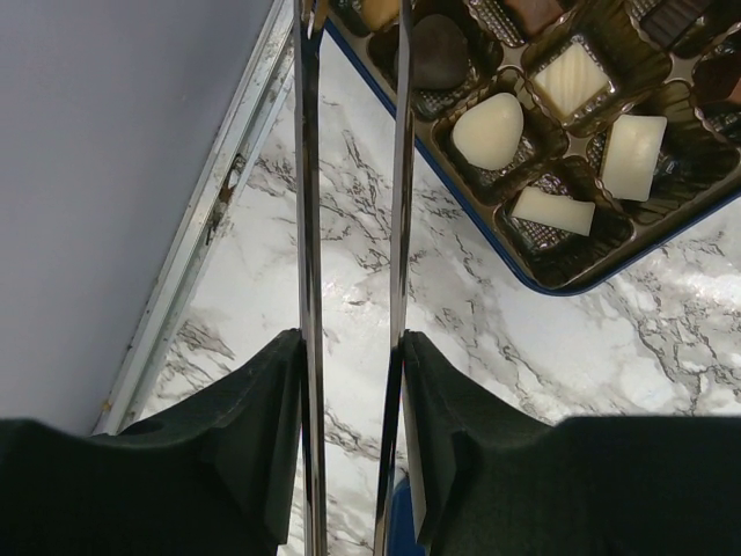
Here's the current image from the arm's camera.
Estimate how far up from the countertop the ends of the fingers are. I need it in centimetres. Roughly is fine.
11 centimetres
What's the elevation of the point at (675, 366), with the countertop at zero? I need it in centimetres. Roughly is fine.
0 centimetres
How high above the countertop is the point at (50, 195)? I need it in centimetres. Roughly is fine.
8 centimetres
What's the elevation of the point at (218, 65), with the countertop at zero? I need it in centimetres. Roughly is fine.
0 centimetres
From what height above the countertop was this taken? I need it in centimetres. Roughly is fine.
25 centimetres
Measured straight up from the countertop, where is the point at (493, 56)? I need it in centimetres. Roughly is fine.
4 centimetres
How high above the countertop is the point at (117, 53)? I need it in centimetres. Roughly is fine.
7 centimetres
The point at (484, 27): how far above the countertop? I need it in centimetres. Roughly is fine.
4 centimetres
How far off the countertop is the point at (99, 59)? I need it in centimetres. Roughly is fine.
7 centimetres
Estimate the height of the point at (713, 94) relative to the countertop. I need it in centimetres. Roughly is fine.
4 centimetres
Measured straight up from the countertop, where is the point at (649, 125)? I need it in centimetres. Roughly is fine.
2 centimetres
